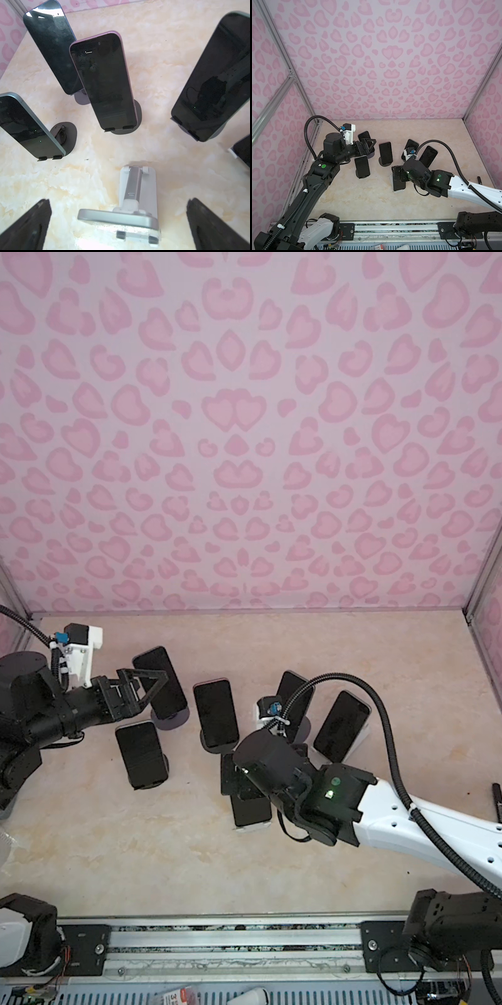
Q1. Give me the side offset to the white stand at [135, 186], measured from the fingertips. Answer in mm. Tell me briefly.
A1. Something like 29 mm to the right.

Q2. What's the camera's distance to the white stand at [135, 186], in mm? Tell me briefly.
A2. Approximately 212 mm.

